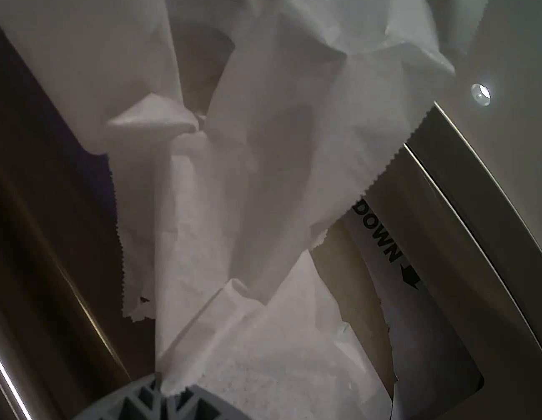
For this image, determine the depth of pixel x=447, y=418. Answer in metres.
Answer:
About 0.192 metres.
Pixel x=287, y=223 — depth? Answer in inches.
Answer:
About 5.1 inches.
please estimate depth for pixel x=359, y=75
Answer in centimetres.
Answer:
About 13.1 centimetres.
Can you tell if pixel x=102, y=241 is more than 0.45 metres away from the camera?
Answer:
No.
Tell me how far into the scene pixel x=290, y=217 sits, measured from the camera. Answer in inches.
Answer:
About 5.1 inches.
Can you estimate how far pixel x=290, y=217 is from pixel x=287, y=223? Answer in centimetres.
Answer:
About 0.2 centimetres.
